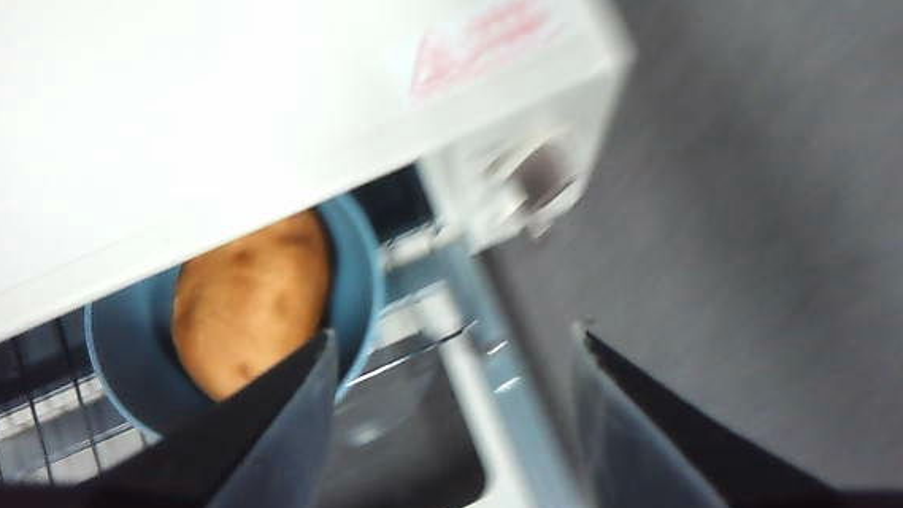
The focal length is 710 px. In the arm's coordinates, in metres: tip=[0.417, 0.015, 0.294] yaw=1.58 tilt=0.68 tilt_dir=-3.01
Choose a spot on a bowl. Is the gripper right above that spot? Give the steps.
Bowl: at (357, 261)
Spot straight below the gripper: (485, 380)
Error right in the image ≈ -0.055 m
Error up in the image ≈ 0.051 m
Image right, in the arm's axes = (cos(yaw), sin(yaw)) = (cos(1.58), sin(1.58)) = (-0.009, 1.000)
Image up, in the arm's axes = (-sin(yaw), cos(yaw)) = (-1.000, -0.009)
Move = error right · image right + error up · image up = -0.055 · (-0.009, 1.000) + 0.051 · (-1.000, -0.009) = (-0.051, -0.055) m
New position = tip + move = (0.417, 0.015) + (-0.051, -0.055) = (0.366, -0.040) m
Length of the move = √((-0.051)² + (-0.055)²) = 0.075 m
Lined up (within 0.02 m)? 0.075 ≥ 0.02, so no
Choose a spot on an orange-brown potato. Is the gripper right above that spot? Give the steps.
Orange-brown potato: at (251, 299)
Spot straight below the gripper: (485, 380)
Error right in the image ≈ -0.093 m
Error up in the image ≈ 0.034 m
Image right, in the arm's axes = (cos(yaw), sin(yaw)) = (cos(1.58), sin(1.58)) = (-0.009, 1.000)
Image up, in the arm's axes = (-sin(yaw), cos(yaw)) = (-1.000, -0.009)
Move = error right · image right + error up · image up = -0.093 · (-0.009, 1.000) + 0.034 · (-1.000, -0.009) = (-0.033, -0.093) m
New position = tip + move = (0.417, 0.015) + (-0.033, -0.093) = (0.384, -0.078) m
Length of the move = √((-0.033)² + (-0.093)²) = 0.099 m
Lined up (within 0.02 m)? 0.099 ≥ 0.02, so no
